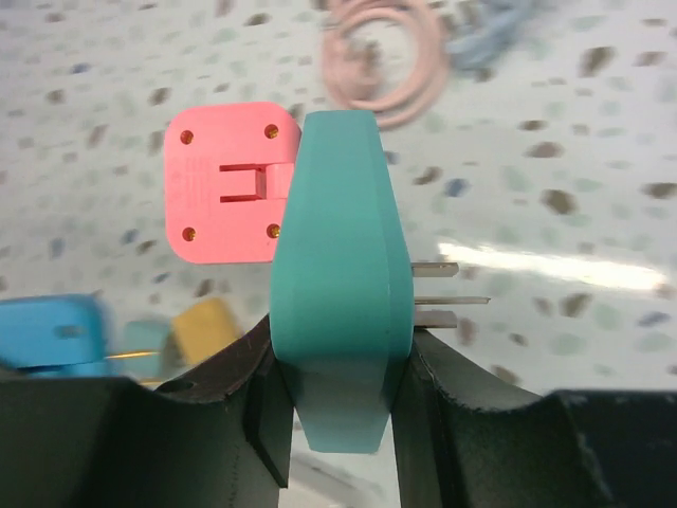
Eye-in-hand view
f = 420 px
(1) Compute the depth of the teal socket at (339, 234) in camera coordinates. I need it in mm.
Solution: 99 millimeters
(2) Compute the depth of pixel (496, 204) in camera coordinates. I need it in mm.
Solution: 298 millimeters
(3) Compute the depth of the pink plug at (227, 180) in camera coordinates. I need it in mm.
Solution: 166 millimeters
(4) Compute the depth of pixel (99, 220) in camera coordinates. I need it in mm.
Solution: 396 millimeters
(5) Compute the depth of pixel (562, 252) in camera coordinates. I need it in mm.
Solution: 283 millimeters
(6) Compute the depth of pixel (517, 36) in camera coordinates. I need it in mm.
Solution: 303 millimeters
